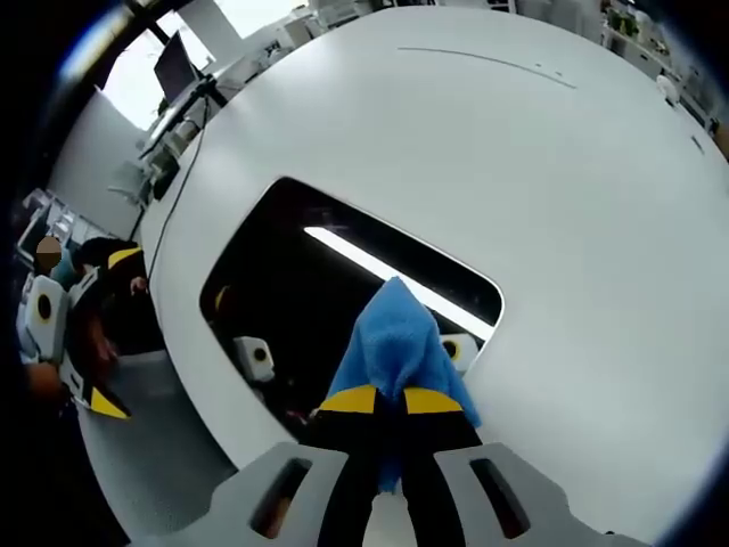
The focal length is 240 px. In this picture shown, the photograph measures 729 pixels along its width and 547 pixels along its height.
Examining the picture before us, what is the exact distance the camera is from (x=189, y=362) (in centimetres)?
18.6

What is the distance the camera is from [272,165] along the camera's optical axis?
23.0 centimetres

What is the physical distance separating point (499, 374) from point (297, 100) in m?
0.409

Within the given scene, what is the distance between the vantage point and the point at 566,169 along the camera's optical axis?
14.0cm

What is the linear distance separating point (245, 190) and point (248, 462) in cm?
27.8

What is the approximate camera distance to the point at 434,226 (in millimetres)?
156

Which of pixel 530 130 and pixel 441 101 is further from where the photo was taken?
pixel 441 101

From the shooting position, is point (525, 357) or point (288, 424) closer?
point (525, 357)

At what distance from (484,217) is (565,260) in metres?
0.065

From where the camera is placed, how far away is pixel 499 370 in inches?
4.69

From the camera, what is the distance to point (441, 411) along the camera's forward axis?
0.081 m

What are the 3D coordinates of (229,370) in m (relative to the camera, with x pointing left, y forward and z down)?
(0.130, 0.168, 0.081)

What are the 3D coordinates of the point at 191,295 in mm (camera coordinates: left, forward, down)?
(211, 211, 21)

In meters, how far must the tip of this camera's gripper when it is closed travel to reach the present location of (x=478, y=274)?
0.075

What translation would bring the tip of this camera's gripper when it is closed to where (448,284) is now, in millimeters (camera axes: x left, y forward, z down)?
(-29, 10, -51)

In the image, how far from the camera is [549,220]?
0.441 feet

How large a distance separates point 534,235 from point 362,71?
33.5 cm

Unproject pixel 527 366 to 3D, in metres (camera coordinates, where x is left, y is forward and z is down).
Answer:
(-0.087, 0.115, 0.052)

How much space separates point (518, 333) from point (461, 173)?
12.0 centimetres

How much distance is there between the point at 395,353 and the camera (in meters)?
0.104

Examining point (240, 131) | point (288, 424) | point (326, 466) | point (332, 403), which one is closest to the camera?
point (326, 466)

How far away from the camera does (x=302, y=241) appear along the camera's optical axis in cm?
17.8

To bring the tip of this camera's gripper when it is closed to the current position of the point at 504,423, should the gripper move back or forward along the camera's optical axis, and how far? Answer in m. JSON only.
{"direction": "back", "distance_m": 0.019}

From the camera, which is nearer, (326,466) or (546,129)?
(326,466)

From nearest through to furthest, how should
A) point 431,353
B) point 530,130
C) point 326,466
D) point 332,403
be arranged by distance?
point 326,466, point 332,403, point 431,353, point 530,130

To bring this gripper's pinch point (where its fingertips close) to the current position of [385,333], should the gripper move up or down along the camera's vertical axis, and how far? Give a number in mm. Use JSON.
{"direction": "up", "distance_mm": 30}

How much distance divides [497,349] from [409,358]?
0.191 feet
